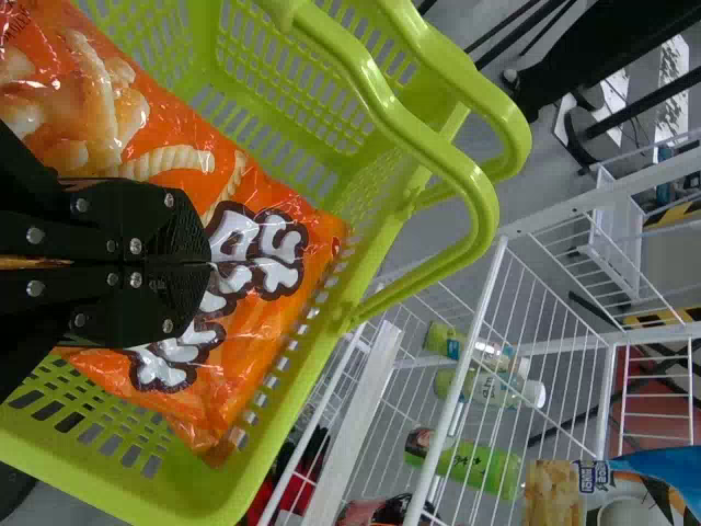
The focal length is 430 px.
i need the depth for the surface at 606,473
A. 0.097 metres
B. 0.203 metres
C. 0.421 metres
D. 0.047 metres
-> C
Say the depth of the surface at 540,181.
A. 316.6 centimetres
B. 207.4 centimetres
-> B
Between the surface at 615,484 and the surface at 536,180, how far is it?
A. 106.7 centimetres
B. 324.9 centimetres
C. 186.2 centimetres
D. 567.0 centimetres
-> C
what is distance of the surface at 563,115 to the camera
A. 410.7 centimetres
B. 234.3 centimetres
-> B
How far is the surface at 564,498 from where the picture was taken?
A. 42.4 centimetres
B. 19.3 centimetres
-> A
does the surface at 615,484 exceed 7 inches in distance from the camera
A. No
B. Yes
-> B
